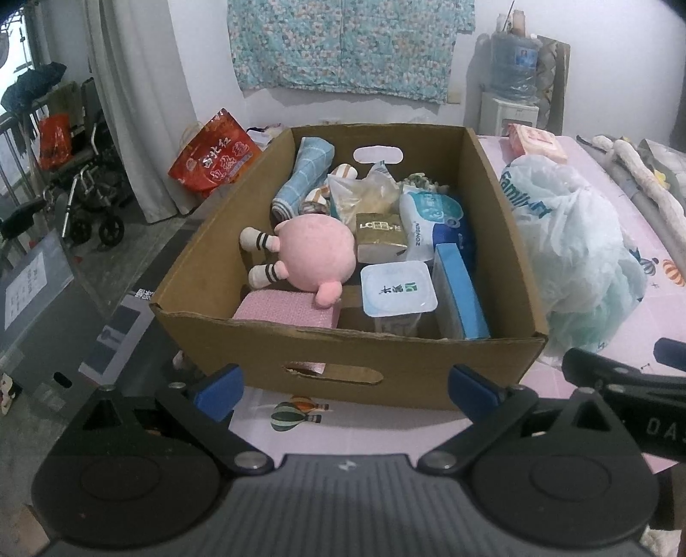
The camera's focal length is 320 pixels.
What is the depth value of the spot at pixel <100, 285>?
44.7 inches.
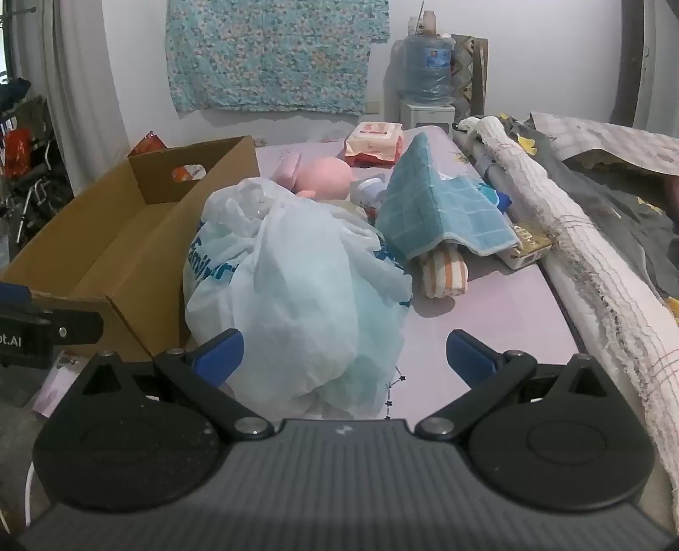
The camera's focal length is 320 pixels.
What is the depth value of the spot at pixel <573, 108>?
58.0 inches.
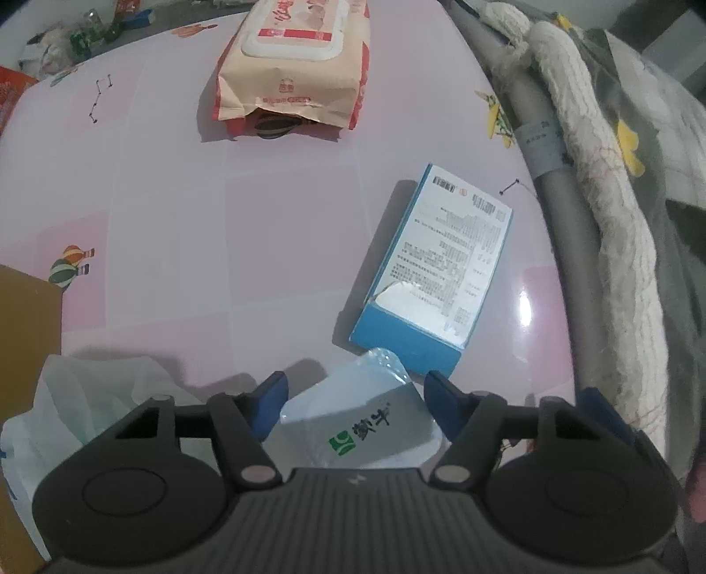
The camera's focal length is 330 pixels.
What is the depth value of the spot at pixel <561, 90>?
8.4 inches.
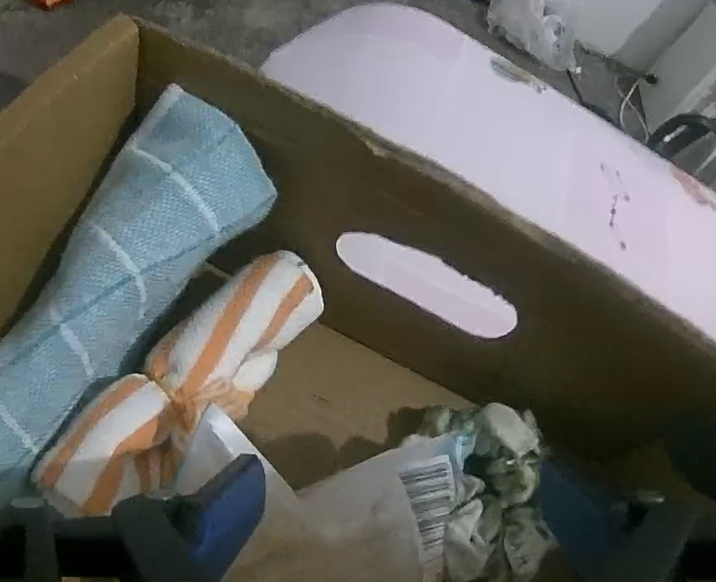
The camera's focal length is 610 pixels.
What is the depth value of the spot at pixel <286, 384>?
10.1 inches.
